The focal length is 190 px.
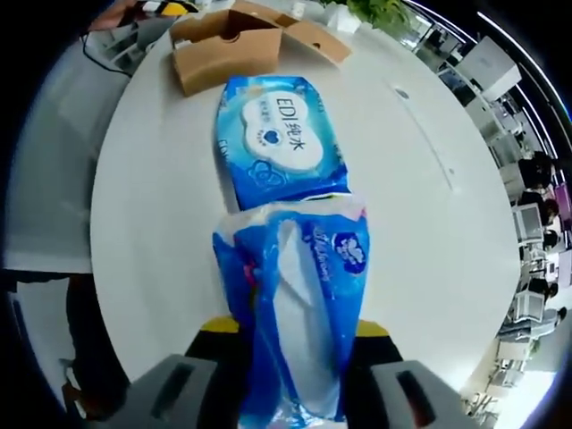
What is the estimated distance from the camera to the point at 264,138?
157 mm

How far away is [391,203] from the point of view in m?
0.212

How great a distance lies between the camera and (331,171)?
0.166m

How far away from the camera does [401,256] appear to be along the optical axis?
0.199 meters

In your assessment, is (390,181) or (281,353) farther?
(390,181)

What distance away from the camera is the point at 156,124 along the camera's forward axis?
6.99 inches

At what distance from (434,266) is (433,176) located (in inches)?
5.96

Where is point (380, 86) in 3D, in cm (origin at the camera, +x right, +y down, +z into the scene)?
(18.3, -30.7, 28.3)

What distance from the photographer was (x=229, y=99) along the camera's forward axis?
0.162 metres

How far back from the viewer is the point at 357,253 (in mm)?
80

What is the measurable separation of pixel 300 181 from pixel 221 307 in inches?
5.26

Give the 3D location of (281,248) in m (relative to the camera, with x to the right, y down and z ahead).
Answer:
(-0.005, 0.008, 0.078)

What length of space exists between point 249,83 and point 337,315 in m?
0.237

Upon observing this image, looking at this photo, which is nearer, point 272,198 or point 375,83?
point 272,198

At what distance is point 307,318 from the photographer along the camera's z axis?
2.73 inches

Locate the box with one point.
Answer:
[237,40]

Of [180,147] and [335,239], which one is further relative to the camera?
[180,147]

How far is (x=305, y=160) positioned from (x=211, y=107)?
0.162 metres

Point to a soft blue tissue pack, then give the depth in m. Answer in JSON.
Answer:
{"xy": [299, 295], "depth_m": 0.072}
